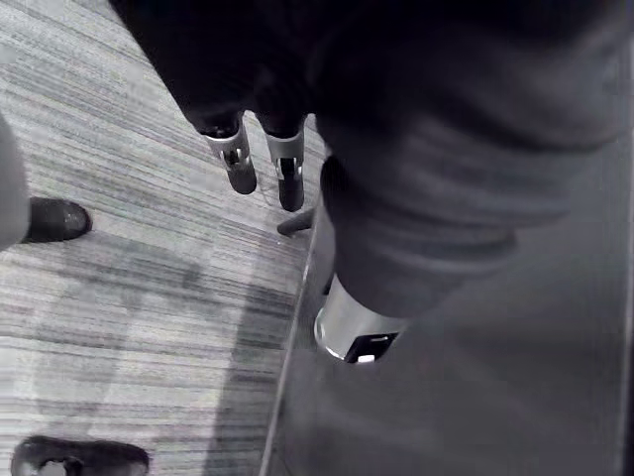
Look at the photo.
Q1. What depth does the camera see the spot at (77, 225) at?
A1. approximately 47 cm

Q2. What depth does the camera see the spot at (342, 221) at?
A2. approximately 8 cm

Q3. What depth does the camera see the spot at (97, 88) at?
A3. approximately 49 cm

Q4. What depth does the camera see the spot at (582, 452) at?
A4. approximately 14 cm

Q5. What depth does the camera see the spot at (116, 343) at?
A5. approximately 49 cm

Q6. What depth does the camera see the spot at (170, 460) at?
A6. approximately 52 cm

